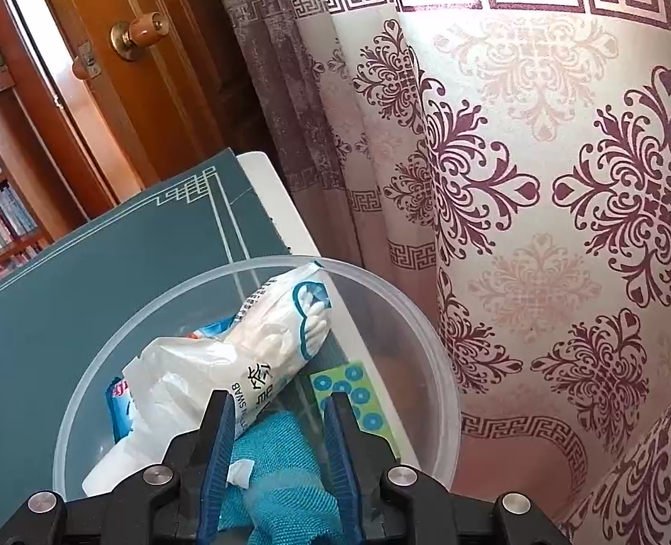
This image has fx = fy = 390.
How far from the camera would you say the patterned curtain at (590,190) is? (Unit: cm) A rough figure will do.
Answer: 18 cm
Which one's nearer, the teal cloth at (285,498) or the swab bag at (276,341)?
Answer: The teal cloth
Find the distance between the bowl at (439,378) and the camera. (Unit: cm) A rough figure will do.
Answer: 17 cm
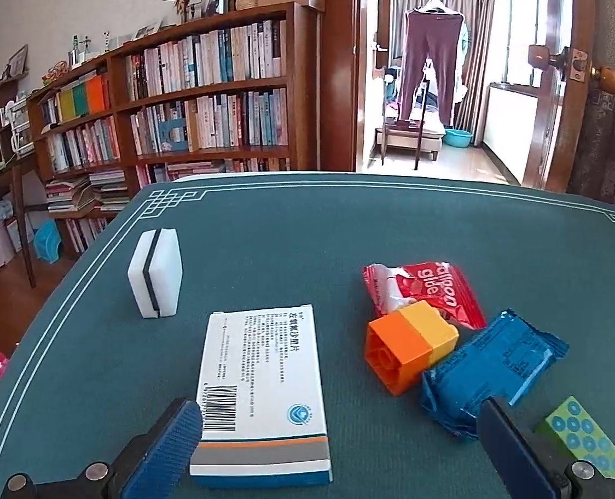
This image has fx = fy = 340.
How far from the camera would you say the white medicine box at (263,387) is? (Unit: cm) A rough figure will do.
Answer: 15 cm
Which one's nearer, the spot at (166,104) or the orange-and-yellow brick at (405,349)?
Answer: The orange-and-yellow brick at (405,349)
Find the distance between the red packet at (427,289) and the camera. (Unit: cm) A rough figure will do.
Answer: 20 cm
